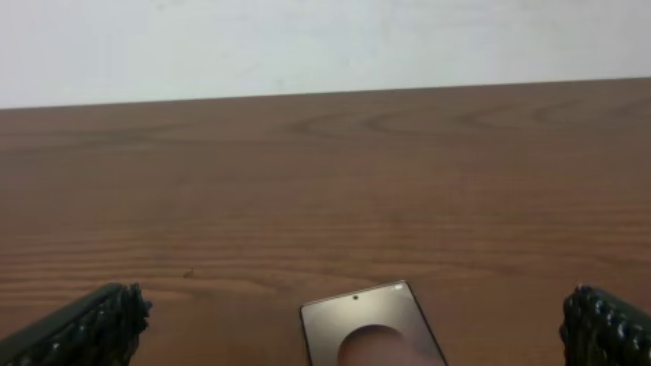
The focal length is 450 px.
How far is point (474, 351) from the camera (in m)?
0.274
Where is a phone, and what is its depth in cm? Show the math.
Location: (371, 345)
Edges: (309, 364), (434, 339)
Apparent size = √((434 - 309)² + (364 - 339)²) = 127 px
Actual size ≈ 7.7 cm
Distance = focal length × actual size / apparent size = 450 × 7.7 / 127 = 27.3 cm
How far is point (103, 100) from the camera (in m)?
0.601
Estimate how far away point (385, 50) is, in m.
0.598
